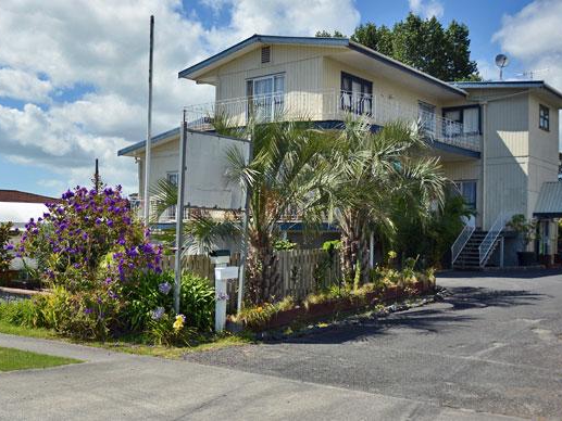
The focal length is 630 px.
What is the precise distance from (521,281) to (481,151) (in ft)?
31.3

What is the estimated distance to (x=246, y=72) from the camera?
23.7 meters

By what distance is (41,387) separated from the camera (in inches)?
272

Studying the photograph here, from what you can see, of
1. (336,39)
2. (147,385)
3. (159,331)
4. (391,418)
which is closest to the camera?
(391,418)

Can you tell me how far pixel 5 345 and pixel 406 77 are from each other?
63.2 ft

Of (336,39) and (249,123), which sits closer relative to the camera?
(249,123)

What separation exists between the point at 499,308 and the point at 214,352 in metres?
7.17

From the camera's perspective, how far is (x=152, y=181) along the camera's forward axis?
2385 cm

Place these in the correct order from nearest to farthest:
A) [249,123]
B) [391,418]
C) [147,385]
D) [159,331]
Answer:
[391,418]
[147,385]
[159,331]
[249,123]

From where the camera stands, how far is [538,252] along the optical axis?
28776 mm

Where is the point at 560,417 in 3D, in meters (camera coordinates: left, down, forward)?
(-2.64, 1.96, 6.21)

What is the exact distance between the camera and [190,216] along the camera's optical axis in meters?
11.3

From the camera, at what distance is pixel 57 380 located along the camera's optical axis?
7300mm

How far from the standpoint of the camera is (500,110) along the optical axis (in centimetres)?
2835

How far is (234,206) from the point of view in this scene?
10.9 m

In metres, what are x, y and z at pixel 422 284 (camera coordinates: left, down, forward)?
(-3.51, 1.86, 16.12)

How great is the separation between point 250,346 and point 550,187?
75.9 feet

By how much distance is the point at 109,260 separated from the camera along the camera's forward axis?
10.3 metres

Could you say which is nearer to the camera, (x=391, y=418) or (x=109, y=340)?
(x=391, y=418)

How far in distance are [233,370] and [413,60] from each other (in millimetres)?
35603

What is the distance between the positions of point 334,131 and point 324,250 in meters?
3.10

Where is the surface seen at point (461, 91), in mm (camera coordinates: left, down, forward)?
(-7652, -5067, 27633)
